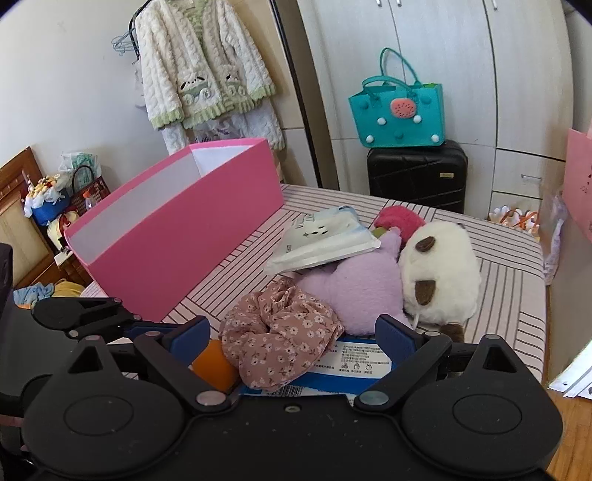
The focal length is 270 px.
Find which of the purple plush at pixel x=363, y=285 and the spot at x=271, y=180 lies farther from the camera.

the spot at x=271, y=180

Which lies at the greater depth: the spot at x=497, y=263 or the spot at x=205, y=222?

the spot at x=205, y=222

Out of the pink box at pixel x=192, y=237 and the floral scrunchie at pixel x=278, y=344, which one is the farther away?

the pink box

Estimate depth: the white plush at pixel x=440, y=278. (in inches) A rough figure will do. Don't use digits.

seven inches

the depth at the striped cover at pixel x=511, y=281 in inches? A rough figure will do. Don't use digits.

eight inches

